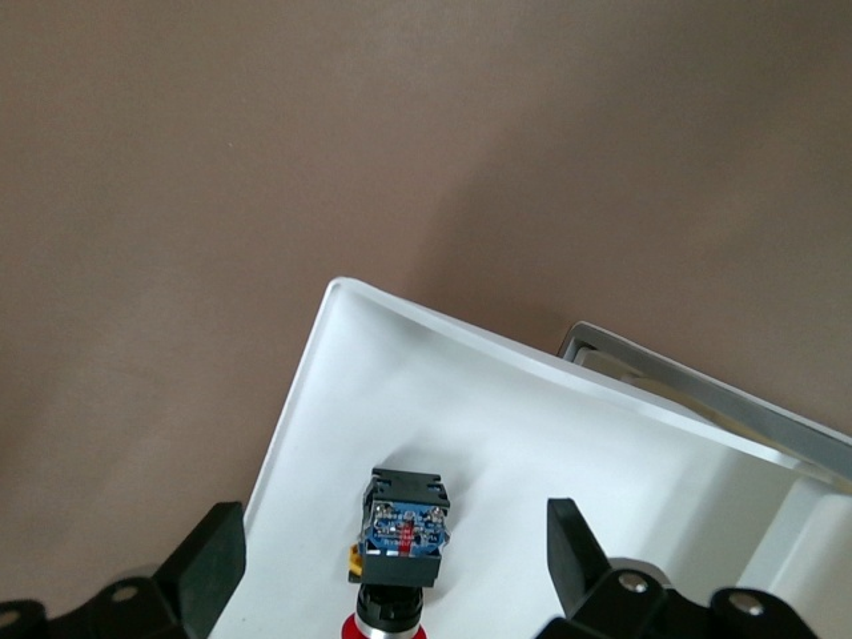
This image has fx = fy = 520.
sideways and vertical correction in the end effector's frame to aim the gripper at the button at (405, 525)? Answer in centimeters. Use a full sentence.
To line the gripper up with the button at (405, 525) in its own frame, it should move 0.1 centimeters to the right and 3.2 centimeters down.

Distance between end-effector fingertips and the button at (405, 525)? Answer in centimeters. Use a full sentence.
Measured at the fingertips, my distance to the button at (405, 525) is 5.8 centimeters.

